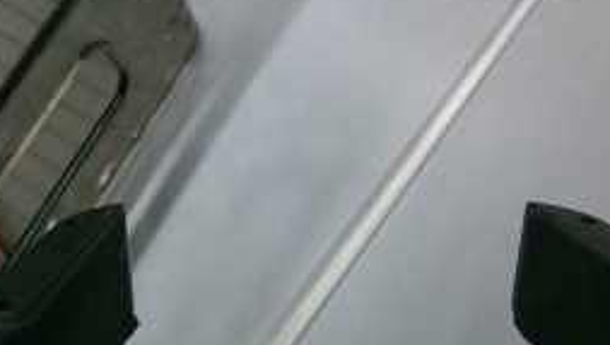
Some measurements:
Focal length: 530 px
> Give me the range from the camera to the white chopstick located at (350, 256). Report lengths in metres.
From the viewpoint of this photo, the white chopstick located at (350, 256) is 0.176 m away.
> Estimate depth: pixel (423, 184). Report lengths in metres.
The distance from the camera to pixel (423, 184) is 0.180 m.
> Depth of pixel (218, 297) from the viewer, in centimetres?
Looking through the camera, pixel (218, 297) is about 17.4 cm away.
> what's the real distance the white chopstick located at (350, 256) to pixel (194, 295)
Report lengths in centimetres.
Straight-line distance, the white chopstick located at (350, 256) to pixel (194, 295): 5.5 cm.
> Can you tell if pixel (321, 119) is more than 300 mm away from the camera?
No
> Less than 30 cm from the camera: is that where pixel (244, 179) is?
Yes
